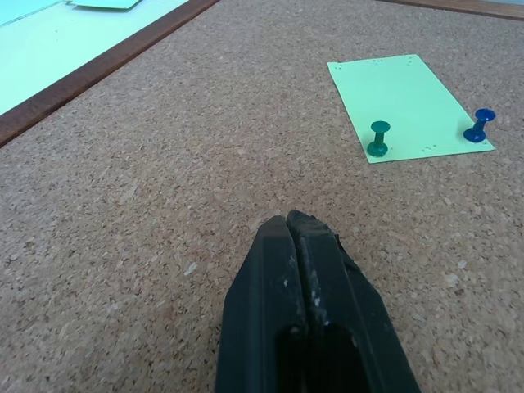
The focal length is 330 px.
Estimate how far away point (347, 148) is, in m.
0.132
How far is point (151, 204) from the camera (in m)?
0.117
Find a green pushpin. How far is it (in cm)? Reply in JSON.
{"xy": [378, 140], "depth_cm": 12.5}
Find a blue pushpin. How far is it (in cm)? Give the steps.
Location: (479, 126)
Opposite edges: (471, 142), (488, 109)
Size in pixels = sqrt((488 - 471)^2 + (142 - 109)^2) = 37 px
Physical size: about 1.4 cm
Distance = focal length * physical size / size in pixels = 330 * 1.4 / 37 = 12.5 cm
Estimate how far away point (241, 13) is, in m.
0.221
